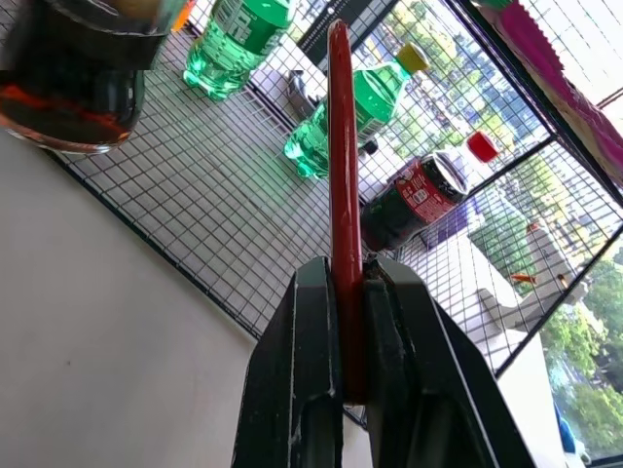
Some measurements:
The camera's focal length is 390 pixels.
[request] At what distance from the camera does the red bottle opener at (339, 147) appear? I need it in cm.
[reply] around 9.3cm
[request] At what distance from the camera does point (243, 269) appear? I need it in cm.
[reply] around 27.1cm
[request] At what distance from the camera does point (184, 356) appear? I need it in cm.
[reply] around 20.5cm
[request] At what distance from the camera does point (272, 185) appear? I need it in cm.
[reply] around 35.8cm
[request] At what distance from the camera does point (257, 355) appear? I need it in cm.
[reply] around 6.7cm
[request] At what distance from the camera does point (447, 157) appear? I need it in cm.
[reply] around 36.9cm
[request] I'd like to know the distance between the red bottle opener at (339, 147) and point (272, 185). I need it in cm.
[reply] around 26.9cm
